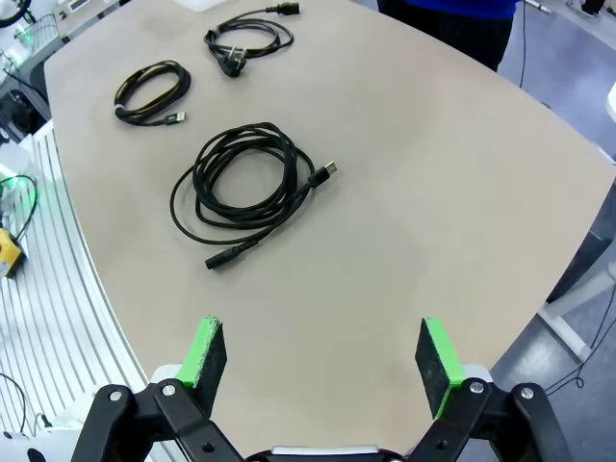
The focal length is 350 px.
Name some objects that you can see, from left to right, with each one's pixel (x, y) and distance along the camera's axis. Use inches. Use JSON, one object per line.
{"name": "yellow tool", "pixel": [12, 255], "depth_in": 21.8}
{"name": "black power cord", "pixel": [141, 116], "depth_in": 18.1}
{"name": "black power cord", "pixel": [221, 149], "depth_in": 15.6}
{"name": "black power cord", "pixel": [231, 61], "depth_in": 18.5}
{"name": "black power cord", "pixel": [574, 375], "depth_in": 37.4}

